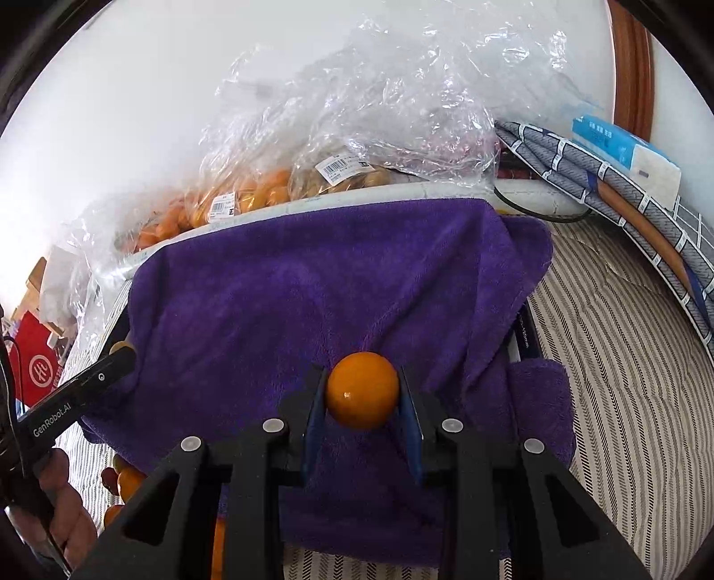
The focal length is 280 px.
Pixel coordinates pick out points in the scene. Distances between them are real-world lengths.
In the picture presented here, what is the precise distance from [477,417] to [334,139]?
27.1 cm

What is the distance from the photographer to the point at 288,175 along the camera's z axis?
11.55 inches

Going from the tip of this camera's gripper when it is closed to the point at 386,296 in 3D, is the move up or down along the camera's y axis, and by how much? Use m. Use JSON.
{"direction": "up", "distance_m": 0.041}

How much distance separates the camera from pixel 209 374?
166 mm

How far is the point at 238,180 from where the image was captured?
0.296 meters

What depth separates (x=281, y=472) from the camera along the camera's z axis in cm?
6.3

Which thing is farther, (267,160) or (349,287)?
(267,160)

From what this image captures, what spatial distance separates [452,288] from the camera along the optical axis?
16.2 cm

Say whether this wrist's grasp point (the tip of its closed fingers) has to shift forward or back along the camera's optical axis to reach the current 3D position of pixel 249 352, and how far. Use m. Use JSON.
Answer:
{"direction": "forward", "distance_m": 0.041}

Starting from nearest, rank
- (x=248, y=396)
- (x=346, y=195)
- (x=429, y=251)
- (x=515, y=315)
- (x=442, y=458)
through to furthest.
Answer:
(x=442, y=458) < (x=515, y=315) < (x=248, y=396) < (x=429, y=251) < (x=346, y=195)

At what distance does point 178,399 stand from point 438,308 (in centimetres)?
18.9

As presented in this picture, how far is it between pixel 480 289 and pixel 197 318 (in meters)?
0.217

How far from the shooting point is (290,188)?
0.277m

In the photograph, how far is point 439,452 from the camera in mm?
69

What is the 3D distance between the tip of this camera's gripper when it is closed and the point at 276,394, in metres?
0.056

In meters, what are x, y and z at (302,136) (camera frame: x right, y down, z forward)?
(-0.071, -0.199, 0.279)

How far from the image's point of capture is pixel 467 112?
0.177m

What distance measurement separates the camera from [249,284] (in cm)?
21.5

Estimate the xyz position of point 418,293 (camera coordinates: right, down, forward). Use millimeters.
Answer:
(34, -6, 164)

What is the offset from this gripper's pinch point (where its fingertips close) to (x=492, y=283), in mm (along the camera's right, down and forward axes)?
(71, -48, 11)

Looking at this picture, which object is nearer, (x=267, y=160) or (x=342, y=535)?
(x=342, y=535)

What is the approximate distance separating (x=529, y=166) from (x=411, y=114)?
124 mm

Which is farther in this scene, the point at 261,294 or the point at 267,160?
the point at 267,160

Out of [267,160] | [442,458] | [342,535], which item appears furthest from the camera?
[267,160]

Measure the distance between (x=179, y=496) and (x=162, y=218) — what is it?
42.4 centimetres

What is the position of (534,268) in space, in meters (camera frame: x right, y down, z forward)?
(0.119, -0.024, 0.162)

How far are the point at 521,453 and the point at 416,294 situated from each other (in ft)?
0.378
